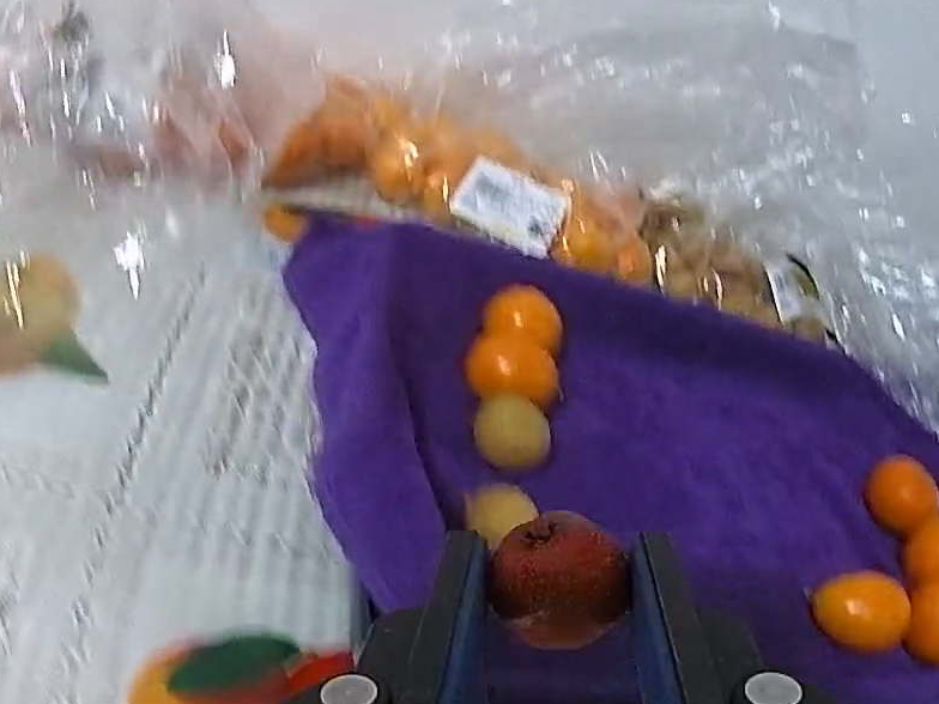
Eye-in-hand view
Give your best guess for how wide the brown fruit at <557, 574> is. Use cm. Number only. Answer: 2.1
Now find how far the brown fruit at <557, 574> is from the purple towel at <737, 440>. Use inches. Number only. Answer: 9.9
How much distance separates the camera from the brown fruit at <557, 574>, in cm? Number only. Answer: 11.3
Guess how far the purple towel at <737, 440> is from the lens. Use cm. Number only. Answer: 34.9
